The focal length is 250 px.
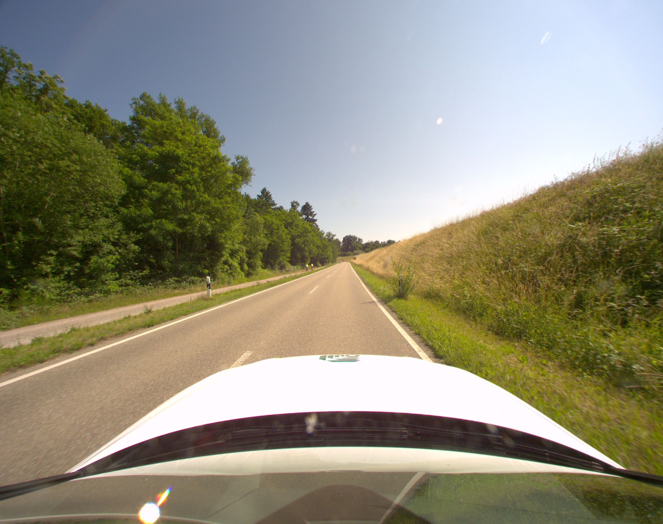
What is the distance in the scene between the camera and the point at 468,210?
1847 centimetres

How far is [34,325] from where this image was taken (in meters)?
8.20

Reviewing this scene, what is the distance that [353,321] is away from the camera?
630 centimetres

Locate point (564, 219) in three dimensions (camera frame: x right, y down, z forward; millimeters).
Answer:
(7336, -1283, 7963)

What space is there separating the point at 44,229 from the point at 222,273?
41.7ft

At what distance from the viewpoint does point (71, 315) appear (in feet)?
31.2

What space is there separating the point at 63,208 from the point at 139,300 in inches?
199

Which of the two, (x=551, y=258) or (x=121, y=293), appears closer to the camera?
(x=551, y=258)

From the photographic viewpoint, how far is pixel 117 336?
5.27 m

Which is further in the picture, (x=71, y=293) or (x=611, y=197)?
(x=71, y=293)

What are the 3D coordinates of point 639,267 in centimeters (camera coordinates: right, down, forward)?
(579, 13, 474)

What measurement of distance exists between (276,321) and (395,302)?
382cm

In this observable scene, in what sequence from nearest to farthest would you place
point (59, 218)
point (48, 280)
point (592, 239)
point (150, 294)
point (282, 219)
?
point (592, 239) → point (48, 280) → point (59, 218) → point (150, 294) → point (282, 219)

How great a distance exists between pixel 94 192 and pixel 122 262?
4035mm

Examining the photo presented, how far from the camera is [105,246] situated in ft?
39.7

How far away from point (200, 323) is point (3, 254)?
957cm

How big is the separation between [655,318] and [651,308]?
35cm

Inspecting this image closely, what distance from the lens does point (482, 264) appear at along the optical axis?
886 cm

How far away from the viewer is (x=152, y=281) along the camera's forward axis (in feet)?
50.3

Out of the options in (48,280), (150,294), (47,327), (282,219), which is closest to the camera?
(47,327)

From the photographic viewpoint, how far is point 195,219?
16308 millimetres

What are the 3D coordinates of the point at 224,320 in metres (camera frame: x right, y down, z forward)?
(-2.99, 1.60, 6.65)
